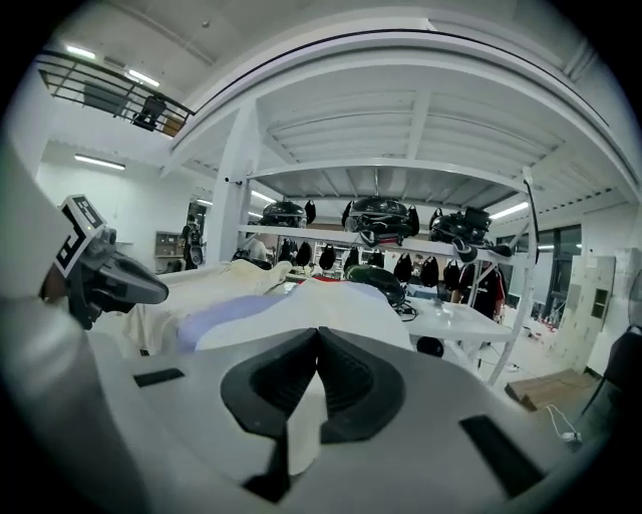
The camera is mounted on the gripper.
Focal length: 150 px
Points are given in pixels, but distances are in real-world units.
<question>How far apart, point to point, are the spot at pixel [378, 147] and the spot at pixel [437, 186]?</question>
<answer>1.52m.</answer>
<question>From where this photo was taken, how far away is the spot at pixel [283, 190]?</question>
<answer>1.41m.</answer>
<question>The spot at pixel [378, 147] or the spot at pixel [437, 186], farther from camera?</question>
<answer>The spot at pixel [378, 147].</answer>
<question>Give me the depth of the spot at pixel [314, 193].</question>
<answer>1.45m.</answer>
